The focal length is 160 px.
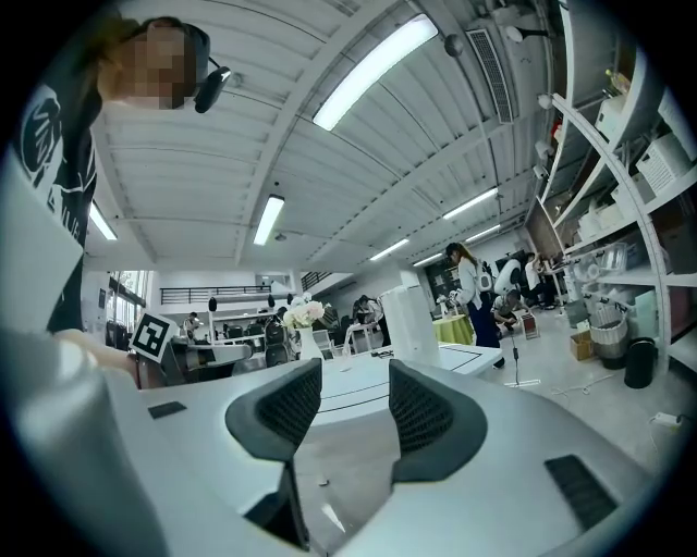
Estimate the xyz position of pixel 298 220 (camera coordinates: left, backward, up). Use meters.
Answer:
(0.991, -2.959, 1.124)

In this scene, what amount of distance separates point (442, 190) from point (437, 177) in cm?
48.1

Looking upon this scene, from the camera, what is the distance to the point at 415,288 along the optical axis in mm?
450

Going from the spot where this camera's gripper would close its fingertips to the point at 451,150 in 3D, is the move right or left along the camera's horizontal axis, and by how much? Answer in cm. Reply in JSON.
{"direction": "right", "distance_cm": 145.9}

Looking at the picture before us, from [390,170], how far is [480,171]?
75.28 inches

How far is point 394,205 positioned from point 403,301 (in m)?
3.189

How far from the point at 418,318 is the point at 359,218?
308.4 cm

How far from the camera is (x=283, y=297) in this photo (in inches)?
143.17

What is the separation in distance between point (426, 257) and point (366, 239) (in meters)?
2.141

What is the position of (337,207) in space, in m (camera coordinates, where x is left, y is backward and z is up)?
(0.250, -2.858, 1.318)

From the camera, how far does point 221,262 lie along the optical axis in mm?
3286

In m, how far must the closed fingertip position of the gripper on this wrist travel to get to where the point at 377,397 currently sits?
0.335

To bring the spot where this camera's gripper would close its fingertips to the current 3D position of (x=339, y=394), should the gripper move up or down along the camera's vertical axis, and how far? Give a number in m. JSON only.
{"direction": "down", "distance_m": 0.268}

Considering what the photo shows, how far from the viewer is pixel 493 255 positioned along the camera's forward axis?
4096 mm

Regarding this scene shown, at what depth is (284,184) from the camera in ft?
6.803

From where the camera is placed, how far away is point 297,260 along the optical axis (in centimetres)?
442.4

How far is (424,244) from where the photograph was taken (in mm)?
4899

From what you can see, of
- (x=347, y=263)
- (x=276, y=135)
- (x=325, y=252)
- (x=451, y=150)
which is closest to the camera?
(x=276, y=135)

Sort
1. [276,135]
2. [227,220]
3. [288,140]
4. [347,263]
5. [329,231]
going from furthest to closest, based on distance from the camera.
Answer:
1. [347,263]
2. [329,231]
3. [227,220]
4. [288,140]
5. [276,135]

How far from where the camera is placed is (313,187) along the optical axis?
2284 mm

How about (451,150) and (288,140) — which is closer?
(288,140)

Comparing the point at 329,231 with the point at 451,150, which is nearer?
the point at 451,150

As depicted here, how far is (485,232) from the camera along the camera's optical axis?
13.435 ft

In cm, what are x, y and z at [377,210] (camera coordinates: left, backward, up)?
(-49.5, -288.8, 127.2)

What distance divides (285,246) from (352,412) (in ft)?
12.923

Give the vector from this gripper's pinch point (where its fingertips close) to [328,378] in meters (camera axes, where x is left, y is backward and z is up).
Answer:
(0.078, -0.457, -0.324)
